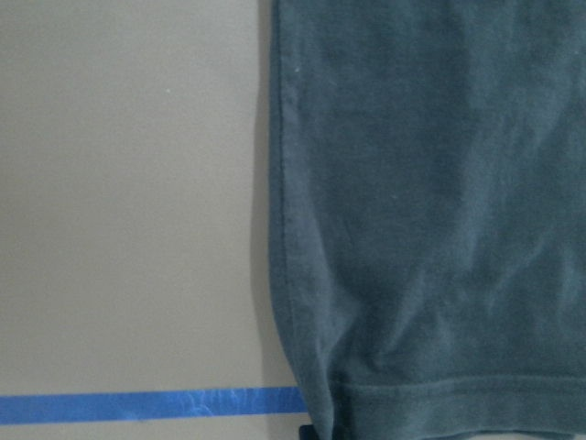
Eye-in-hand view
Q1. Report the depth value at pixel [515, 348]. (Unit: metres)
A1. 0.175 metres

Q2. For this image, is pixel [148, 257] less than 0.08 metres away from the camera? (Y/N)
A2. N

